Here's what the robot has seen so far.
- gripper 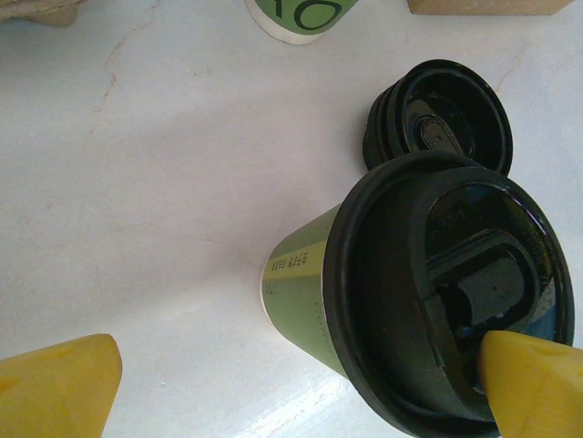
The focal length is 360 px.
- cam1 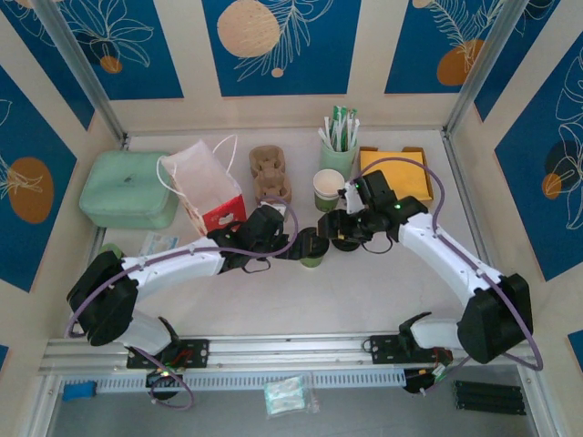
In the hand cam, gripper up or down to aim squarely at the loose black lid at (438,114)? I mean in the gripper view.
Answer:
Up
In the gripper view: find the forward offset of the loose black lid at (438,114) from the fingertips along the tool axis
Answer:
173 millimeters
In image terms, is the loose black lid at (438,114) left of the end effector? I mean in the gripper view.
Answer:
Nope
